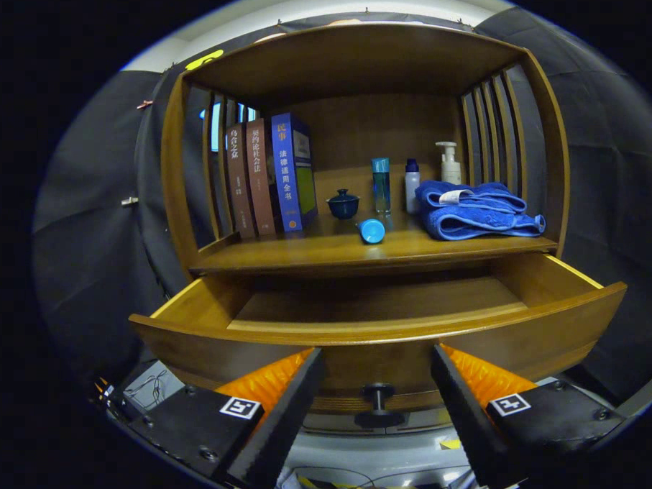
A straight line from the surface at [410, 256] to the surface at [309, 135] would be 46.6 cm long.
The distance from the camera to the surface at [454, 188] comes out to 34.4 cm.
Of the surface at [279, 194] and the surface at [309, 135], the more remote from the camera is the surface at [309, 135].
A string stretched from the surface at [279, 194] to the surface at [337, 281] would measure 22.5 cm.
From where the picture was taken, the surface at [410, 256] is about 25.9 cm away.
